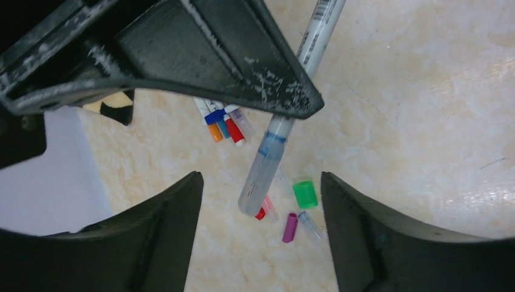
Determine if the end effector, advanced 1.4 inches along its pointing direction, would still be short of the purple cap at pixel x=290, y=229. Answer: Yes.
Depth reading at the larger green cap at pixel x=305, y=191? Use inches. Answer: ~12.6 inches.
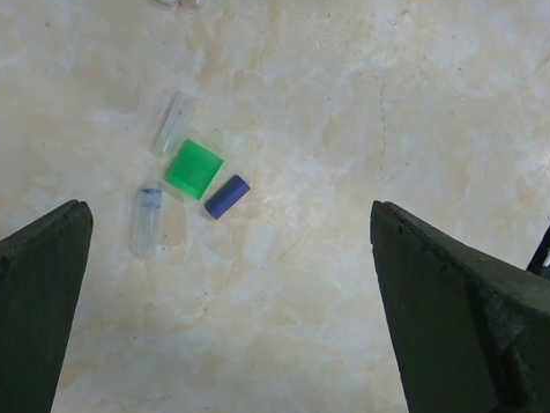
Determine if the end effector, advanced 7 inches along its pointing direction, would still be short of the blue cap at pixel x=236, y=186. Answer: No.
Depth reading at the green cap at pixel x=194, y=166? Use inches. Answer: ~12.2 inches.
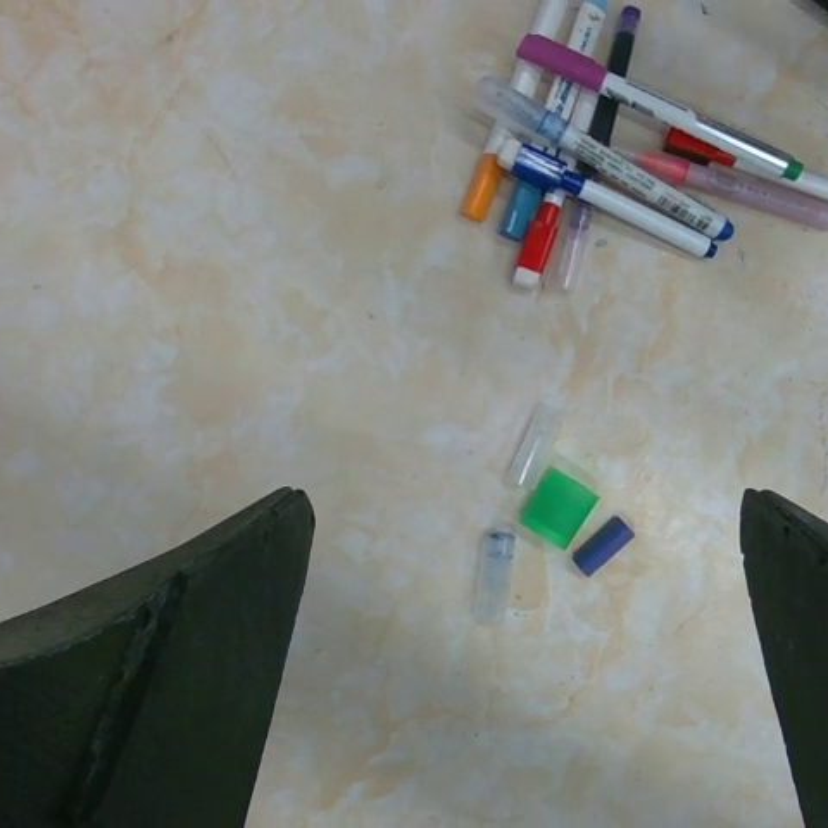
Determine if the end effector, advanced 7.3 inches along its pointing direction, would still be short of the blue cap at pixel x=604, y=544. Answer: No.
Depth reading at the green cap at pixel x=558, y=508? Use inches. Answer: ~13.5 inches.
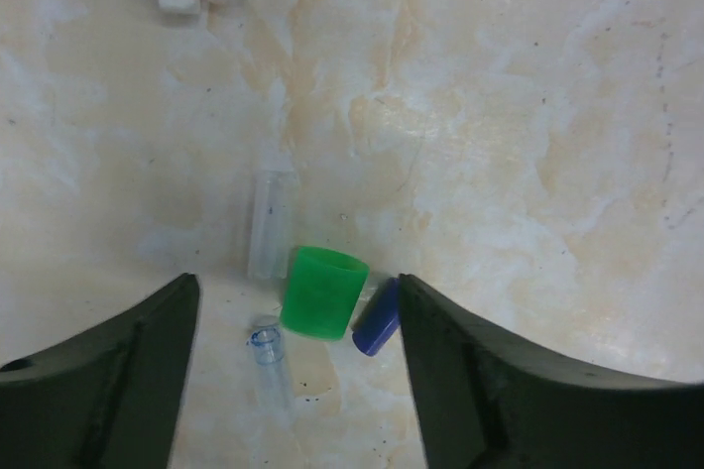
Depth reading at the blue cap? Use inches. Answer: ~6.4 inches.
